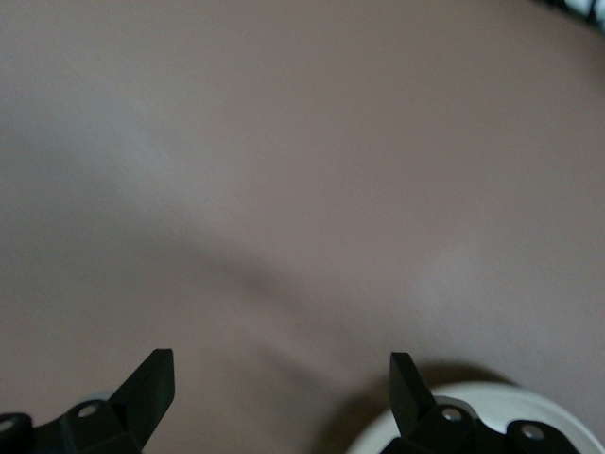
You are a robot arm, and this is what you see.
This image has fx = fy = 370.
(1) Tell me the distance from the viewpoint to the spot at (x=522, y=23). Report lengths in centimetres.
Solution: 25.6 cm
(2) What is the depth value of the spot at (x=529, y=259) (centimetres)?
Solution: 25.4 cm
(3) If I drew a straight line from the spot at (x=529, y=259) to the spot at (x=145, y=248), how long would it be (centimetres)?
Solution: 26.4 cm
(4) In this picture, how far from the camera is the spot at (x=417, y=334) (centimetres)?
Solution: 24.9 cm
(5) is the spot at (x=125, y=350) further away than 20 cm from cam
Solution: Yep
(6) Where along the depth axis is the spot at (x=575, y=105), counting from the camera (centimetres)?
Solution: 25.7 cm
